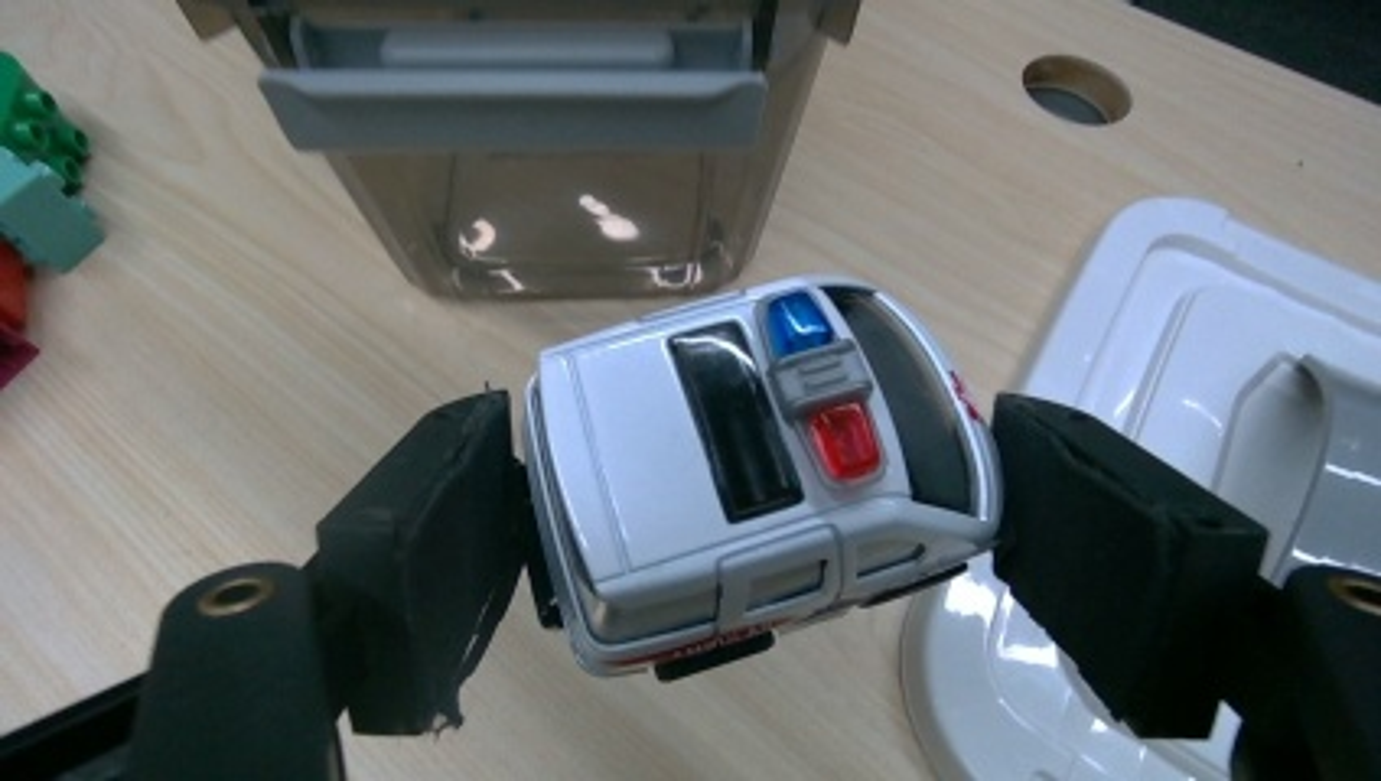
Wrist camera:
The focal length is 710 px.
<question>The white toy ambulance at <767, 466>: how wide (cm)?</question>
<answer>Approx. 5 centimeters.</answer>
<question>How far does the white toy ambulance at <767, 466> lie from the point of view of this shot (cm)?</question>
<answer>Approx. 7 centimeters.</answer>
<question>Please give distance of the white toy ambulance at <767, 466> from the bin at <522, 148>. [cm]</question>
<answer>Approx. 9 centimeters.</answer>
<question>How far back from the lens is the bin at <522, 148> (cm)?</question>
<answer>Approx. 14 centimeters.</answer>
